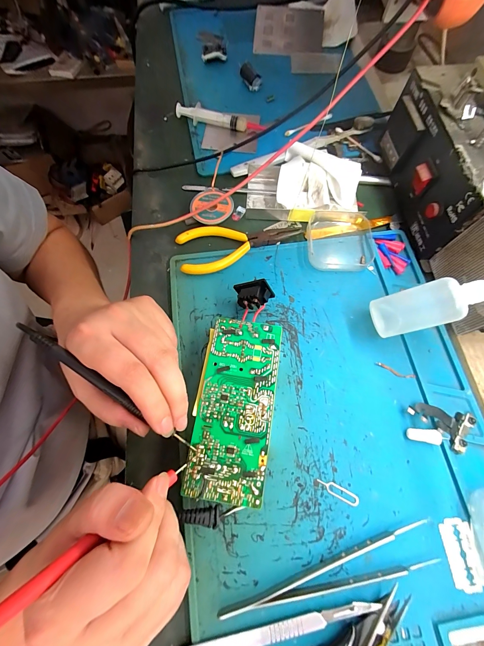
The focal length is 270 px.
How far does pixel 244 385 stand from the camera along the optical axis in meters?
0.21

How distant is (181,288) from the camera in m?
0.27

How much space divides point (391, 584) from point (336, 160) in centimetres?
38.5

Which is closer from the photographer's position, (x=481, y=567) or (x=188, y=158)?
(x=481, y=567)

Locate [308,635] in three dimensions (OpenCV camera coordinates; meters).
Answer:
(0.043, 0.203, 0.178)

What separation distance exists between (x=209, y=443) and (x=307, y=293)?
16.1 centimetres

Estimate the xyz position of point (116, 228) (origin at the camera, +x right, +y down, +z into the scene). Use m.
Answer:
(-0.550, -0.417, 1.200)

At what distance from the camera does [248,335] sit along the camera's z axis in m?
0.23

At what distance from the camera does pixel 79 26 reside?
29.17 inches

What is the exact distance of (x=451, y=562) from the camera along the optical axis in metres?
0.19

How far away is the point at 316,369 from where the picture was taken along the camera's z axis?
0.24m

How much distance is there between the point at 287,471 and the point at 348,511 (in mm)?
52

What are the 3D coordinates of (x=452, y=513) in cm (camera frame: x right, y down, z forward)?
(15.7, 14.2, 20.4)

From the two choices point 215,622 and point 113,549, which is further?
point 215,622

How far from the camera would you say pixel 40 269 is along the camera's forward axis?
12.51 inches

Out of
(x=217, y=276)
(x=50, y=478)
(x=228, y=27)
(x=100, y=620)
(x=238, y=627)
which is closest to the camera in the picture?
(x=100, y=620)

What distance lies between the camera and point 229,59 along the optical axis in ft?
1.30

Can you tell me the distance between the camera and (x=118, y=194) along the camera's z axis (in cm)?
114.8

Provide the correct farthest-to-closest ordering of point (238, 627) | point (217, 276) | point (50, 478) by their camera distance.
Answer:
point (50, 478)
point (217, 276)
point (238, 627)

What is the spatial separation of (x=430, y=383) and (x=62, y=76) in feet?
3.56

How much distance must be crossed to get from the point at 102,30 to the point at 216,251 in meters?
0.91

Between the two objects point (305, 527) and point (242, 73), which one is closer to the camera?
point (305, 527)

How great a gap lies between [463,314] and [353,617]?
0.730 feet
